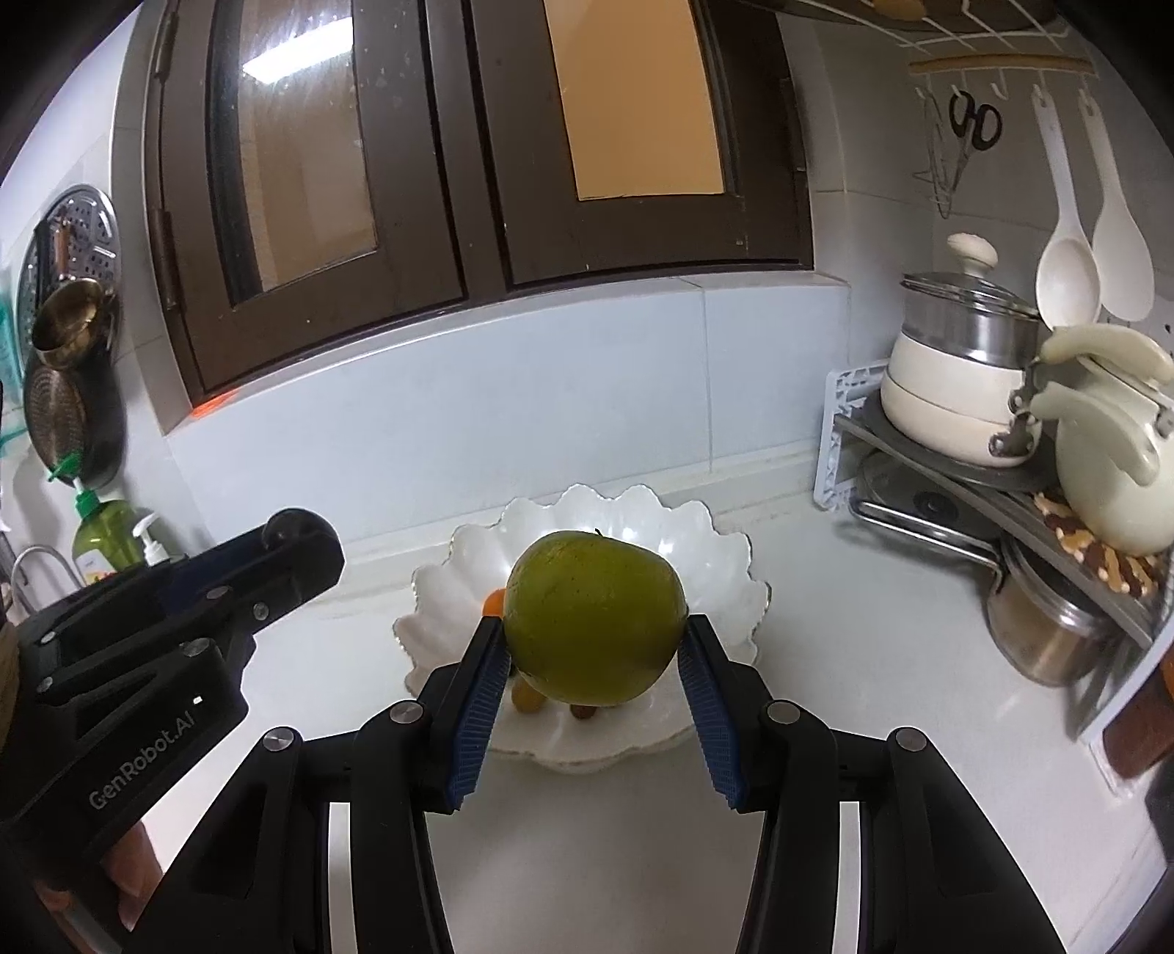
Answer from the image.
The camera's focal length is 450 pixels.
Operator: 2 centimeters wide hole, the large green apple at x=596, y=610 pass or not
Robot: no
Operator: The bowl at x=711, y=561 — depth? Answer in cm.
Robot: Around 37.3 centimeters.
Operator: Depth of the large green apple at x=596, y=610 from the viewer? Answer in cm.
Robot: Around 10.0 centimeters.
